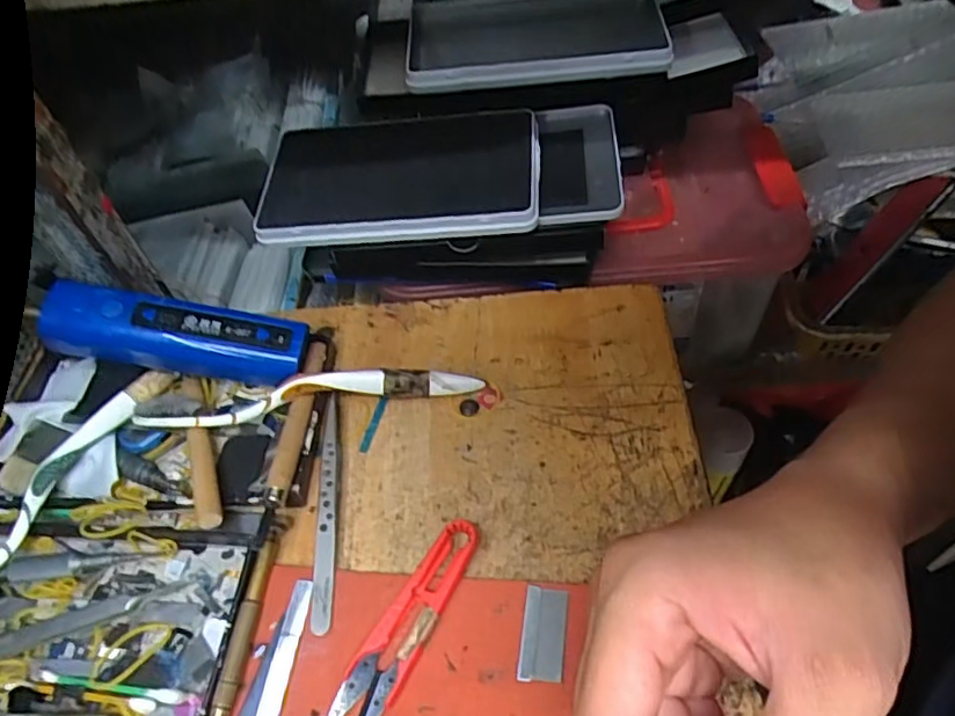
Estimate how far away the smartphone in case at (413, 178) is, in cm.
43.0
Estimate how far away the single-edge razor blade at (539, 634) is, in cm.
28.1
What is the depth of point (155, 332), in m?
0.332
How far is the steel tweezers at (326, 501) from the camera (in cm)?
32.2
